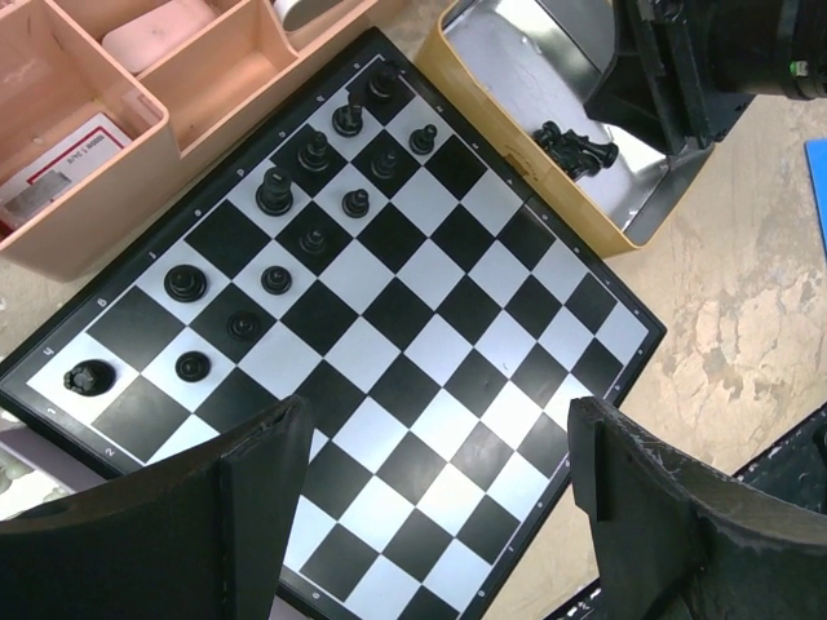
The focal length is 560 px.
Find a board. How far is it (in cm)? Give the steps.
Location: (437, 341)
Endpoints: (176, 206), (516, 560)
Span in the image = √((516 - 176)² + (560 - 206)²) = 491 px
Real span ≈ 28.0 cm
Depth = focal length · real span / span in the image = 560 · 28.0 / 491 = 31.9 cm
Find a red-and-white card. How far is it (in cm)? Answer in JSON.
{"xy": [52, 167], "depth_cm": 26.4}
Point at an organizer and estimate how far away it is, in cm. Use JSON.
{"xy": [75, 238], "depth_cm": 23.9}
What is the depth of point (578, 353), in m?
0.370
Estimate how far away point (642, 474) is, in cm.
9.5
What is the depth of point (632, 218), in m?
0.413
